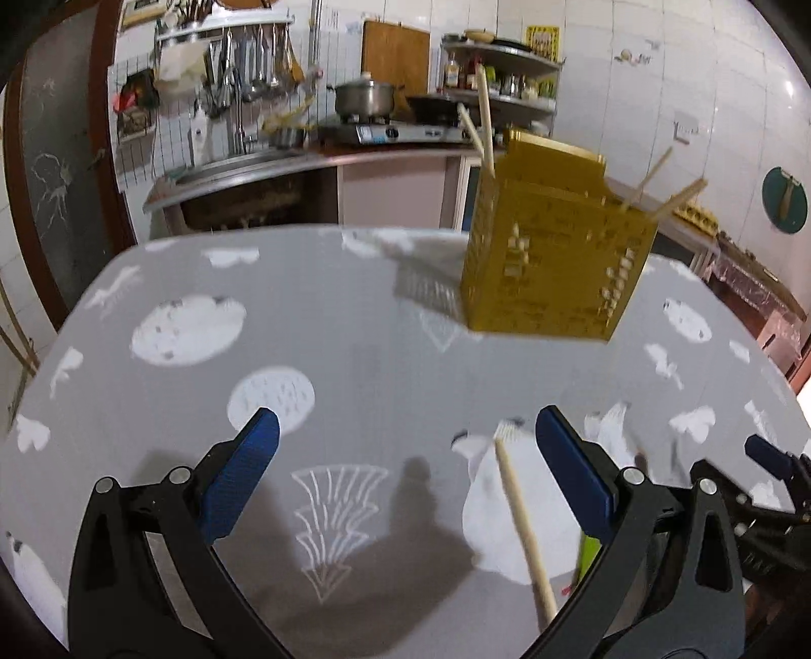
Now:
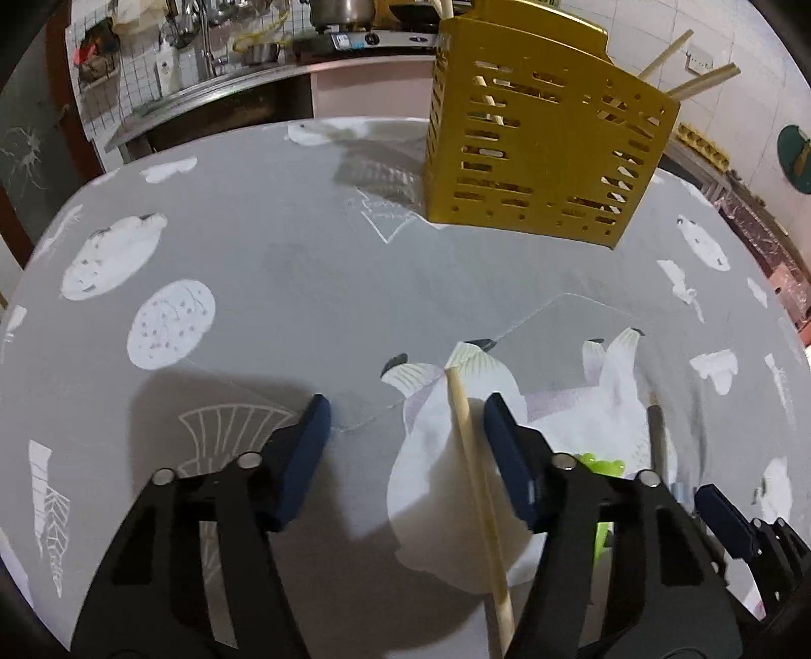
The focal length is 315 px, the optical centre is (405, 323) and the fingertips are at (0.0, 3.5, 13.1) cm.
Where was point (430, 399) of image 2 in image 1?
[484, 459]
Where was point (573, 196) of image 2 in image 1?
[577, 307]
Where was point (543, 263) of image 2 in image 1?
[555, 360]
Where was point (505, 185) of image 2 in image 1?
[527, 303]
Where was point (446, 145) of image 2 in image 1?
[487, 278]
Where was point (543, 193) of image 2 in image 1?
[555, 307]
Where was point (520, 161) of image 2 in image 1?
[539, 285]
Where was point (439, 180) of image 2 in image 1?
[480, 303]
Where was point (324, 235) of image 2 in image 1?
[396, 342]
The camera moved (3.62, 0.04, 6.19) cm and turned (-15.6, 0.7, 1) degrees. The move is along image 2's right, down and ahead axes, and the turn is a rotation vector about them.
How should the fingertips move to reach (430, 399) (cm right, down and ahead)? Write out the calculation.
Match in image 1: (484, 459)
Lens distortion: too large to triangulate
Estimated depth ≈ 12.6 cm
Right of the camera = (x − centre x) × depth / focal length = (430 − 405) × 12.6 / 315 = 1.0 cm
Down from the camera = (y − centre y) × depth / focal length = (399 − 323) × 12.6 / 315 = 3.0 cm
From the fingertips = (right, down, depth) − fingertips = (1.0, 3.0, 12.6) − (0.0, 3.5, 13.1) = (1.0, -0.5, -0.5) cm
Between the fingers? yes
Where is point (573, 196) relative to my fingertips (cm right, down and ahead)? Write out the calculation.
Match in image 1: (577, 307)
Lens distortion: too large to triangulate
Estimated depth ≈ 17.1 cm
Right of the camera ≈ 10.9 cm
Down from the camera ≈ -8.3 cm
From the fingertips = (right, down, depth) − fingertips = (10.9, -8.3, 17.1) − (0.0, 3.5, 13.1) = (10.9, -11.8, 4.0) cm
Between the fingers? no
